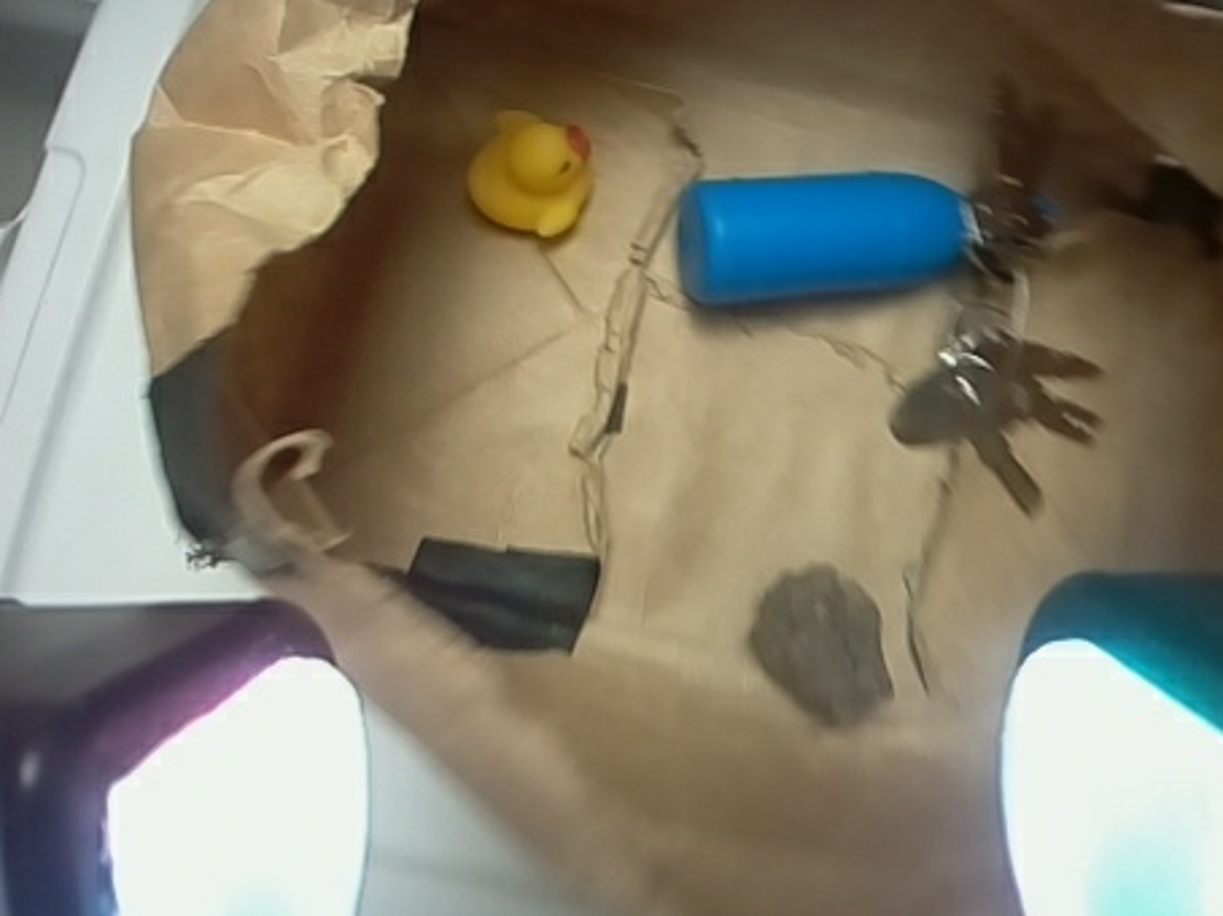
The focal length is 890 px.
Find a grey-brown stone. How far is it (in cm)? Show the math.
Pixel: (822, 645)
Opposite edges: (769, 585), (885, 702)
Size in the image = sqrt((885 - 769)^2 + (702 - 585)^2) = 165 px
Actual size ≈ 4.4 cm
Distance from the camera = focal length * actual size / size in the image = 890 * 4.4 / 165 = 23.7 cm
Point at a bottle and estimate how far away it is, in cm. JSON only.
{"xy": [828, 233], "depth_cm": 23.4}
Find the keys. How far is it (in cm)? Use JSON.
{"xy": [995, 389], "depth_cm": 26.0}
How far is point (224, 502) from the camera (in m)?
0.115
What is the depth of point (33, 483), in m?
0.228
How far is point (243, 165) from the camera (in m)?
0.138
